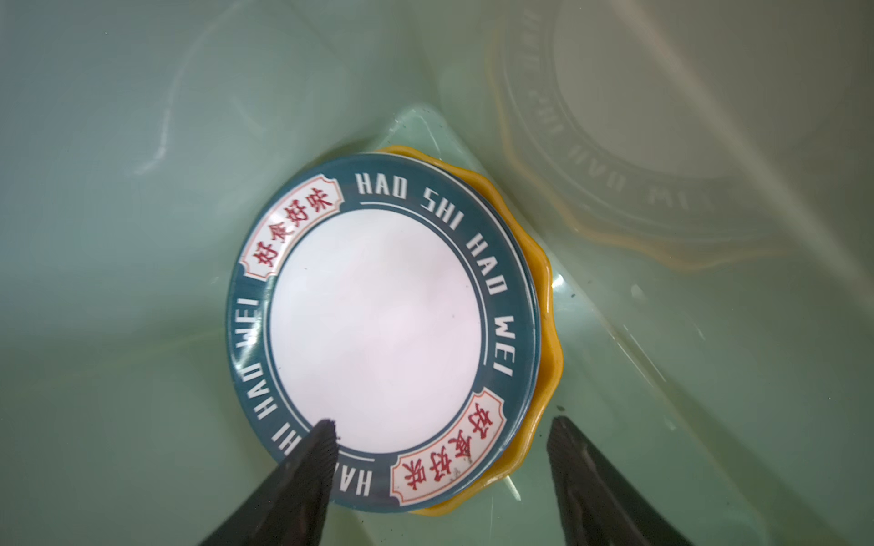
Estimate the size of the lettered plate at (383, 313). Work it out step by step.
Actual size ≈ 18.0 cm
Opposite edges: (383, 153), (383, 511)
Apparent size = 511 - 153 = 358 px
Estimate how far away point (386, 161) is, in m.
0.163
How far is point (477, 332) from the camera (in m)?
0.168
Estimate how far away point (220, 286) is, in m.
0.204
